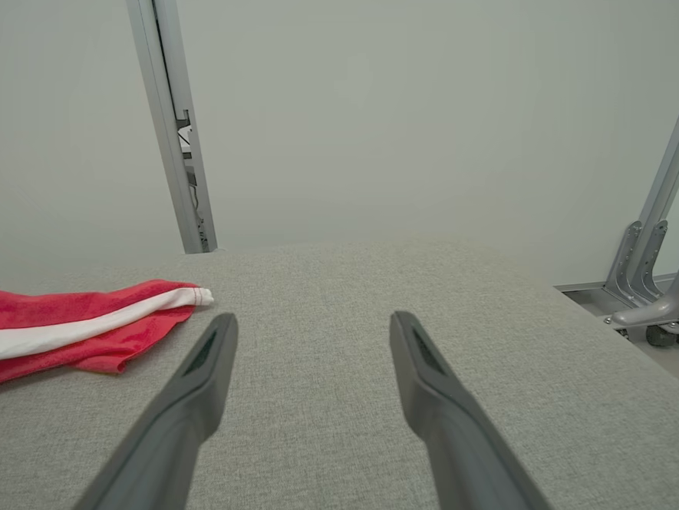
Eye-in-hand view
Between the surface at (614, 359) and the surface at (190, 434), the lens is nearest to the surface at (190, 434).
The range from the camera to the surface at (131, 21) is 54.5cm.
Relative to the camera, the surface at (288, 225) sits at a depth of 75.6cm.
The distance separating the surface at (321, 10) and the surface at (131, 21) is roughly 28.9cm.
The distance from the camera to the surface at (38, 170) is 60.1cm.
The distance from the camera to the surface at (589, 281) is 94.7cm.
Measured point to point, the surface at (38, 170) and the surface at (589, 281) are 117.3cm apart.
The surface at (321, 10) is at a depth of 59.7cm.
